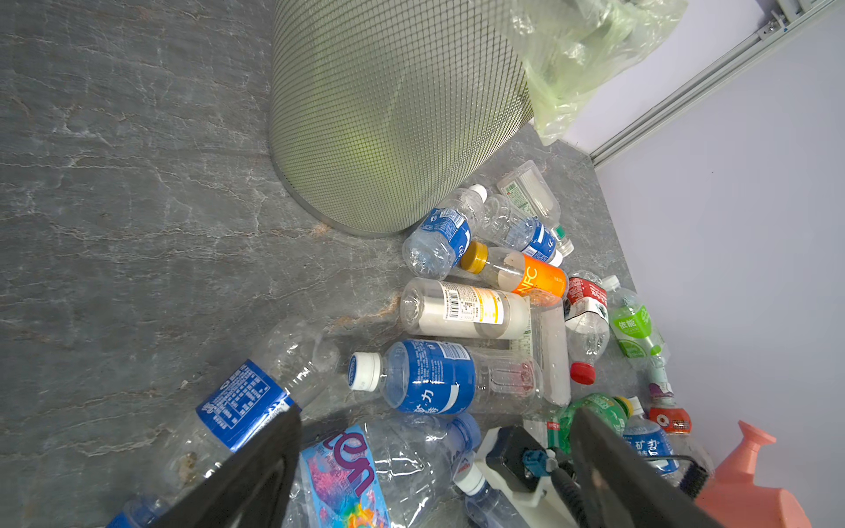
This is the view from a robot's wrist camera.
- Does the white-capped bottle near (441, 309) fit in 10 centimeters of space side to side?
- yes
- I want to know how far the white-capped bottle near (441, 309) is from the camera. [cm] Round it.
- From where the picture was taken, the white-capped bottle near (441, 309) is about 31 centimeters away.
